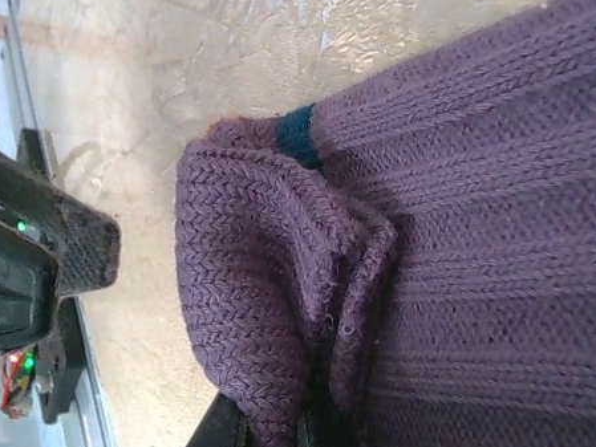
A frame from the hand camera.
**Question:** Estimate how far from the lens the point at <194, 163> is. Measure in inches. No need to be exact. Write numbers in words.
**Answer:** Three inches.

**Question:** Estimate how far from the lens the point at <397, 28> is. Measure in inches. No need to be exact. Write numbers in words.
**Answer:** Four inches.

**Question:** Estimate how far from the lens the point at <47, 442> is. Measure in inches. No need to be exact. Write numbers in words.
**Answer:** Twelve inches.

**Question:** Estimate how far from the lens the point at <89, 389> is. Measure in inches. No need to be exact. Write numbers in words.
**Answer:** Ten inches.

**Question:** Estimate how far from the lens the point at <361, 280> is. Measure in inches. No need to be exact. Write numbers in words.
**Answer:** Three inches.

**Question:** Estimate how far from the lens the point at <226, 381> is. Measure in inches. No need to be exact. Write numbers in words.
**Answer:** Three inches.

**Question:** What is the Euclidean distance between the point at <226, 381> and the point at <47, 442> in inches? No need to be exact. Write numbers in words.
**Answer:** Eleven inches.

